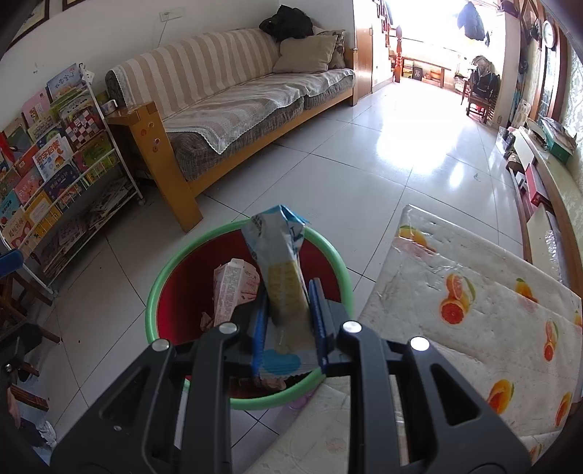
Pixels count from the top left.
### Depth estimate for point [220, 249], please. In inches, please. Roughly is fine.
13

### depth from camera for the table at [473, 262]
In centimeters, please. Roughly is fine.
25

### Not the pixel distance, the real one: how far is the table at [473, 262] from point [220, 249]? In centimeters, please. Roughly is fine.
39

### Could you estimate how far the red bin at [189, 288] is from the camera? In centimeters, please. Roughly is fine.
30

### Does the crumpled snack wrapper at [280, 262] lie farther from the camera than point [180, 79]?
no

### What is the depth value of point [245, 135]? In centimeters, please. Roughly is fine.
95

